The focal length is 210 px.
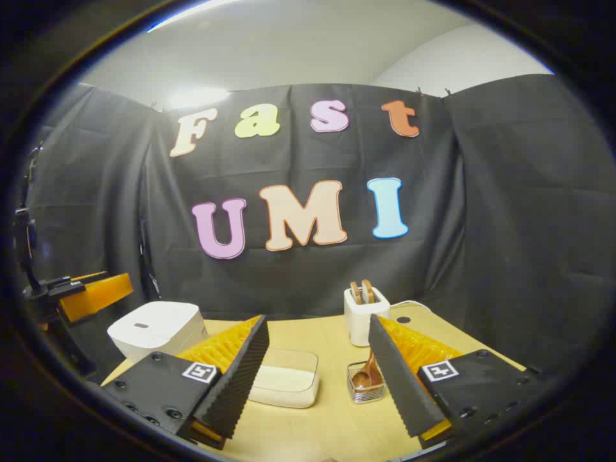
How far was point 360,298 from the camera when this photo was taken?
2.080 ft

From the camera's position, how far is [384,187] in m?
0.90

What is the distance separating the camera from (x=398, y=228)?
897mm

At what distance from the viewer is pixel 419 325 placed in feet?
2.03

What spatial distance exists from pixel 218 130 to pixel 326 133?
0.56 metres

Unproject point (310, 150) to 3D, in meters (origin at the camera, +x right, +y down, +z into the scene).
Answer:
(0.009, -0.435, 0.910)

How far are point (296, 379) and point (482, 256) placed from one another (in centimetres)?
101.6

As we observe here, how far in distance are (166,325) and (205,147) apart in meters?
0.90

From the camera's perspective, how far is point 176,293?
796mm

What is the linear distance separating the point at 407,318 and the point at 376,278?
26.7cm

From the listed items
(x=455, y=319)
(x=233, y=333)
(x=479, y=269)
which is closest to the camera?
(x=233, y=333)

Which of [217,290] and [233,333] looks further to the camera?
[217,290]

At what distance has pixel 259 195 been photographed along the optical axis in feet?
2.96

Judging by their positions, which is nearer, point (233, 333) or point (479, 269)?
point (233, 333)

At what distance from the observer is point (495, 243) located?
26.32 inches

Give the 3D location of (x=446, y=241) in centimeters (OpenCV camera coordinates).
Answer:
(69.0, 5.6, 85.8)

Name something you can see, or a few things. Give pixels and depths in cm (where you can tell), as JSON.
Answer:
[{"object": "rice cooker", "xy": [158, 327]}, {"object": "chopstick holder", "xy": [365, 384], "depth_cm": 30.7}]

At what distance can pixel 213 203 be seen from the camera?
2.904 feet
